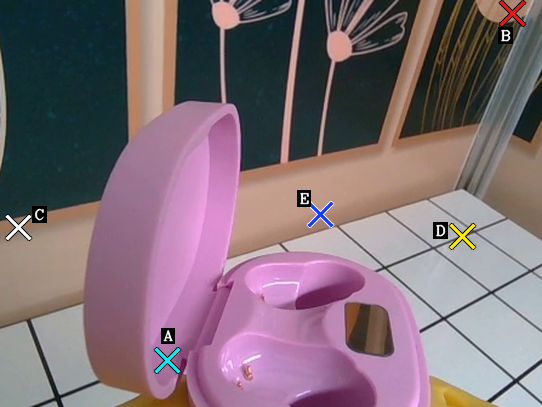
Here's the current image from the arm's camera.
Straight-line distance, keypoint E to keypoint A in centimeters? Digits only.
59.6

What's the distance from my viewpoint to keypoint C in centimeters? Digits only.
42.2

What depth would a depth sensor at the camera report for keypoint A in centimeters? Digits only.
7.9

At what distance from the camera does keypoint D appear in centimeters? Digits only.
70.5

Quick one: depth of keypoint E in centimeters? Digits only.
66.8

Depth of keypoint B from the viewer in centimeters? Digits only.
68.7

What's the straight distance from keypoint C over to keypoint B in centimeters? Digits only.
69.0

